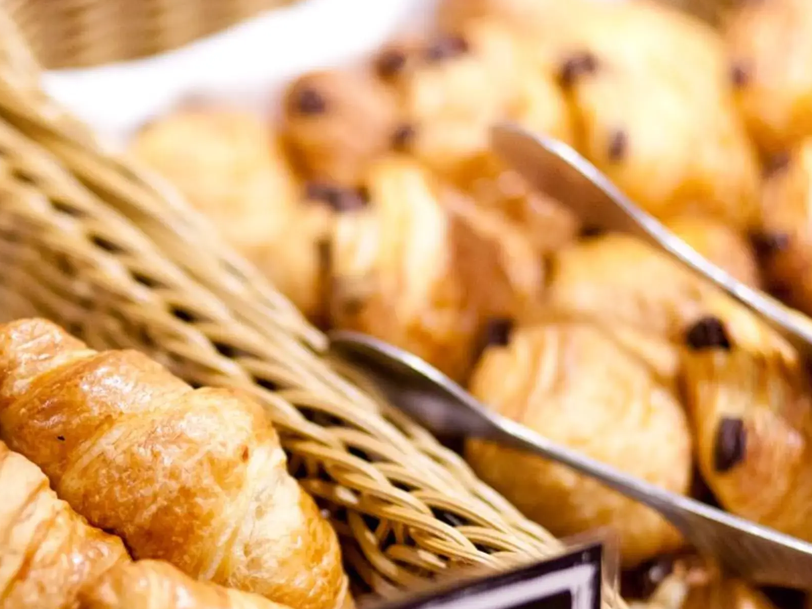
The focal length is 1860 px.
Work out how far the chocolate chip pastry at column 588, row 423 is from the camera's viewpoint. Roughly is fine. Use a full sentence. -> The chocolate chip pastry at column 588, row 423 lies at roughly 613 mm from the camera.
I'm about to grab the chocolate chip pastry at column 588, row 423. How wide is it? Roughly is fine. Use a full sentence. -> The chocolate chip pastry at column 588, row 423 is roughly 63 mm across.
